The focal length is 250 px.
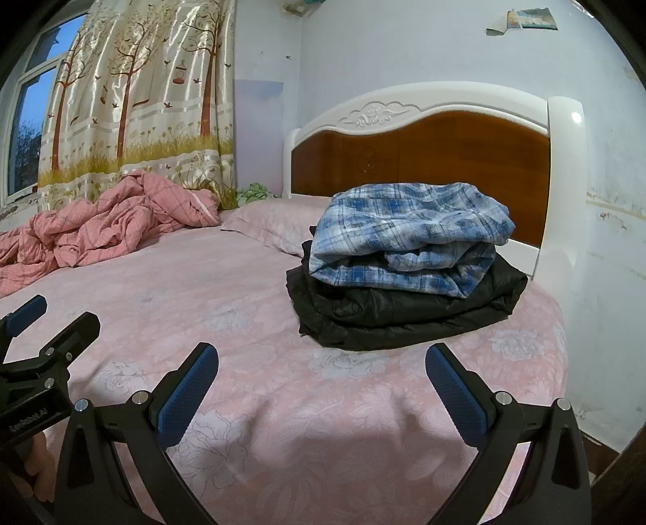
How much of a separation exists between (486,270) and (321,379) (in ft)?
0.642

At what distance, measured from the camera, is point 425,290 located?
223 millimetres

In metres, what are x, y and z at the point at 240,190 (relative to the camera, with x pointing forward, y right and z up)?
(1.315, -0.470, 0.460)

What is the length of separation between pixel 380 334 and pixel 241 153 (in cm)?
135.9

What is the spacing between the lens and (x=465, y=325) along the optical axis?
9.29 inches

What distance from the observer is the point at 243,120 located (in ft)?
3.892

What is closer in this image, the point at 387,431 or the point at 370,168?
the point at 387,431

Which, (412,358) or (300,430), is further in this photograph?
(412,358)

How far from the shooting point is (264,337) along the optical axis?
279mm

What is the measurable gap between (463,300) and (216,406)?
0.252 metres

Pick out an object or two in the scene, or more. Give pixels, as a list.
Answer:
- white bedpost (565,161)

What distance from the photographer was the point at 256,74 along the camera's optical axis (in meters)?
1.112

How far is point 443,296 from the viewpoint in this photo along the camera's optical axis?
22.6 centimetres

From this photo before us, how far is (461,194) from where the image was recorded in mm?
232

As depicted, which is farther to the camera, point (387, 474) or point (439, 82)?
point (439, 82)

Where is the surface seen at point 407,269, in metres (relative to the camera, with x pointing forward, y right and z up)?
(0.215, 0.077, 0.002)

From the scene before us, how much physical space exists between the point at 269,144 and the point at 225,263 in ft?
3.618

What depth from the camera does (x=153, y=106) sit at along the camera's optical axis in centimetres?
79.8
